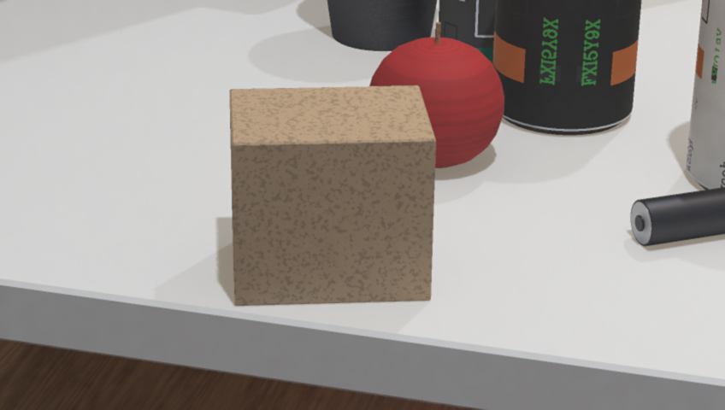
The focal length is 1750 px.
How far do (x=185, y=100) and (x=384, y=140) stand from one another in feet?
0.847

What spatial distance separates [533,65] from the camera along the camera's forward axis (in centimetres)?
87.9

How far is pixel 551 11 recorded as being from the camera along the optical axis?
86.3 cm

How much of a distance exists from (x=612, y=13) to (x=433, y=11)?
16.8 cm

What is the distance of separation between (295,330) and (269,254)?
3.3 cm

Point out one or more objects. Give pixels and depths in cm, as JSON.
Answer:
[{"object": "box", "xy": [332, 195], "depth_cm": 70.3}]

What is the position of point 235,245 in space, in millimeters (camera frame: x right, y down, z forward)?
(-51, 16, 709)

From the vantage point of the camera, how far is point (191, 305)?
2.369 ft

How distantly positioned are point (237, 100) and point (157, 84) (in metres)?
0.227

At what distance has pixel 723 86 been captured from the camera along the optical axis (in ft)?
2.628

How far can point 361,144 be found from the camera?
0.695 meters

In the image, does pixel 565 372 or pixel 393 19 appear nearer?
pixel 565 372

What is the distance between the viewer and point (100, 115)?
910 millimetres

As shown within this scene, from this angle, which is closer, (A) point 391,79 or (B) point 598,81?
(A) point 391,79

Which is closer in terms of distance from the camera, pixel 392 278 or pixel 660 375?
pixel 660 375

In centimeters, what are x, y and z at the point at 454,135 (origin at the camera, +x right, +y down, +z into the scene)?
(4.3, -3.3, 82.1)

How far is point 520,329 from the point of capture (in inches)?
27.83

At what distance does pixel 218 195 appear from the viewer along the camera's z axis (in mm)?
821
